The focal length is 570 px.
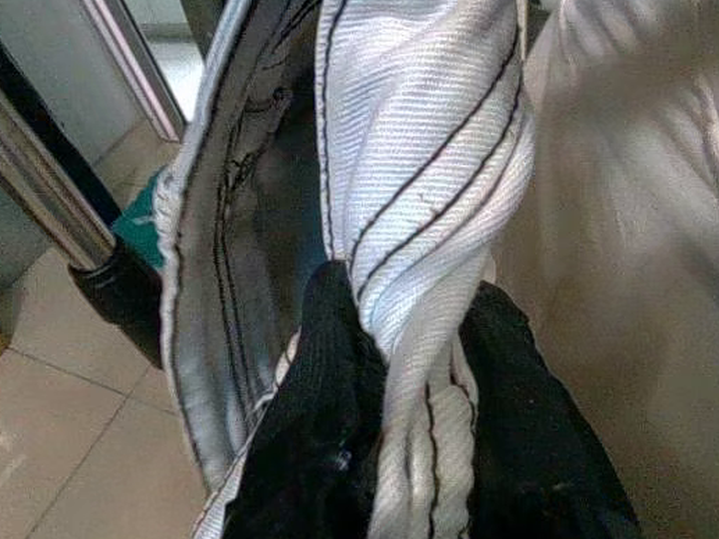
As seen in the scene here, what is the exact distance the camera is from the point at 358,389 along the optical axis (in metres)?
0.064

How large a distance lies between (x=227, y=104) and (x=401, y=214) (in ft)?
0.147

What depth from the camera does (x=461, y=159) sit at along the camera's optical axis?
0.222ft

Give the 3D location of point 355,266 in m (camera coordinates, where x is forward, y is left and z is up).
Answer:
(0.073, 0.001, 0.001)

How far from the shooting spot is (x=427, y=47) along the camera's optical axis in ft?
0.225

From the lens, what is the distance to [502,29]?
0.232 ft

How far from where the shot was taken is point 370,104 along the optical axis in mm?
74

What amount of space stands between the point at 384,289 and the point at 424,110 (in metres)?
0.023

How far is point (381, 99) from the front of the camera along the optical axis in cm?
7.2

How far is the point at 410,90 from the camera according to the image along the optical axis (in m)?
0.069

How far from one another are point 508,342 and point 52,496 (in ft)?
3.628

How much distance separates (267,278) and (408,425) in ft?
0.238

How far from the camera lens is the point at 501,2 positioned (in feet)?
0.231

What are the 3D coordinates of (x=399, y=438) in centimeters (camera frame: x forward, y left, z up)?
(6.1, -0.4, -1.8)

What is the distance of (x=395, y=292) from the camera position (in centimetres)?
6.9

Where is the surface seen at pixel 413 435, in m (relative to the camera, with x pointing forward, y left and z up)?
(0.062, -0.006, -0.018)

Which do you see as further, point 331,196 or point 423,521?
point 331,196

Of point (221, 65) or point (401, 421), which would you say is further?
point (221, 65)

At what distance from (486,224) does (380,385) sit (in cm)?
2.3
